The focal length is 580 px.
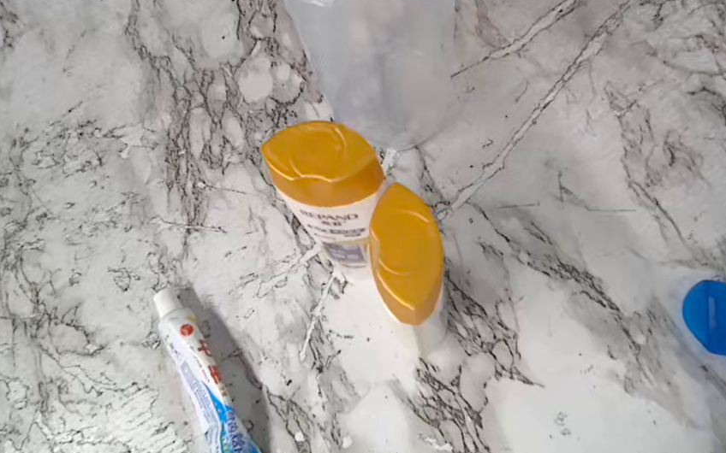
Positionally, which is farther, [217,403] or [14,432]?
[14,432]

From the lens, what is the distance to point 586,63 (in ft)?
1.08

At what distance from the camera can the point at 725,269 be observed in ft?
0.93

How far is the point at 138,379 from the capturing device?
0.31 m

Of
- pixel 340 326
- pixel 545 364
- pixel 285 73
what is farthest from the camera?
pixel 285 73

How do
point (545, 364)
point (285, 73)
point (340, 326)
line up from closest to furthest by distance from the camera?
point (545, 364)
point (340, 326)
point (285, 73)

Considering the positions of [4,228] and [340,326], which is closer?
[340,326]

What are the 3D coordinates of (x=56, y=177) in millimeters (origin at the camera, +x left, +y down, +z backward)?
(184, -28, -355)

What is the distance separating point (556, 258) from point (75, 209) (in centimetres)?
27.6

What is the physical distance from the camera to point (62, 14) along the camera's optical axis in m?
0.40

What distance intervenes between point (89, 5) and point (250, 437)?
11.42 inches

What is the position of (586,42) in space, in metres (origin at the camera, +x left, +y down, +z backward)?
(-0.134, -0.103, -0.334)

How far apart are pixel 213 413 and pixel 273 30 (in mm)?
219

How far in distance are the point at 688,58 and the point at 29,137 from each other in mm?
400

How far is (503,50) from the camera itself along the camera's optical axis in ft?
1.12

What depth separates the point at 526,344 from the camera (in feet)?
0.94

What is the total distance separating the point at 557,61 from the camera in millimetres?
333

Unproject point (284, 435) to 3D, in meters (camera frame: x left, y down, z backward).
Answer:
(0.038, 0.096, -0.289)

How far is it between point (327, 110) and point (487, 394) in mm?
176

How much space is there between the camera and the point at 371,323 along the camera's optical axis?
301mm

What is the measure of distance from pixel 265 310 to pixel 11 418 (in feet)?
0.47

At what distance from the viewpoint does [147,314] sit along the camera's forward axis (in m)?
0.32

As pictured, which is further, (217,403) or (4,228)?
(4,228)
